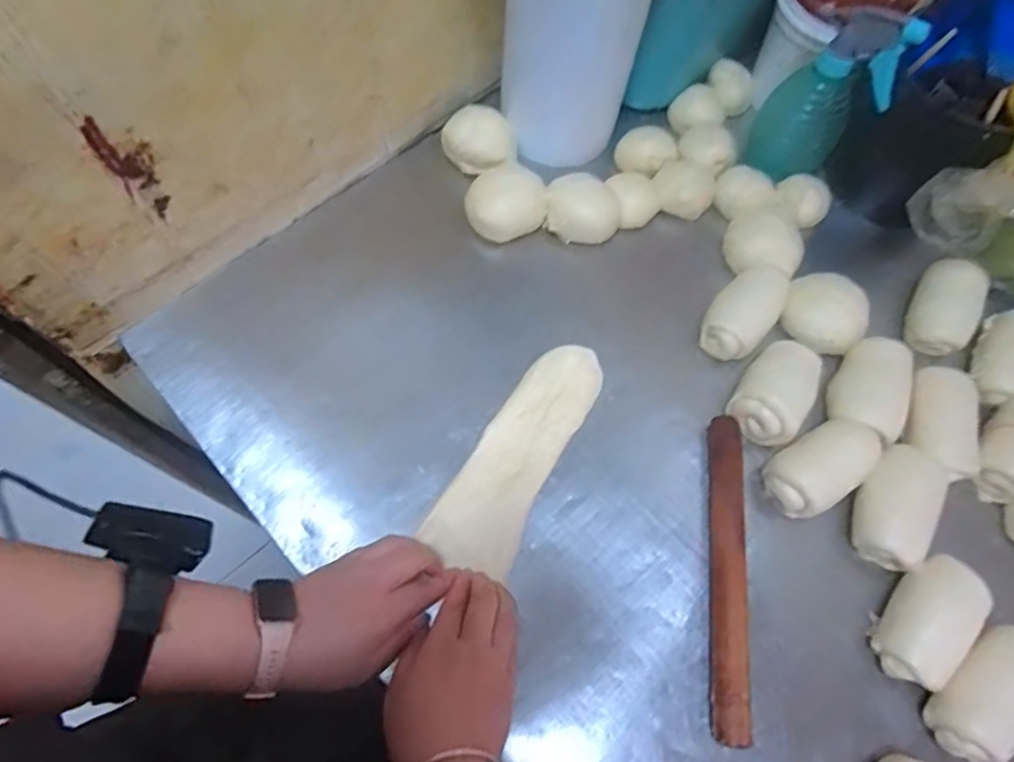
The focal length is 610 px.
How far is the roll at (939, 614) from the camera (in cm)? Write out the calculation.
Edge pixels: (964, 563), (896, 678)
Actual span ≈ 10.4 cm
Span in the image = √((964 − 896)² + (678 − 563)²) = 134 px
Depth = focal length × actual span / span in the image = 610 × 10.4 / 134 = 47.3 cm
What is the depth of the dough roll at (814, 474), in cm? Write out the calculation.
Edge pixels: (774, 501), (873, 429)
Actual span ≈ 10.2 cm
Span in the image = √((873 − 774)² + (501 − 429)²) = 122 px
Depth = focal length × actual span / span in the image = 610 × 10.2 / 122 = 51.0 cm
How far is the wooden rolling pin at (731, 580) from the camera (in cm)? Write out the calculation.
Edge pixels: (720, 416), (731, 747)
Actual span ≈ 25.9 cm
Span in the image = √((731 − 720)² + (747 − 416)²) = 331 px
Depth = focal length × actual span / span in the image = 610 × 25.9 / 331 = 47.7 cm
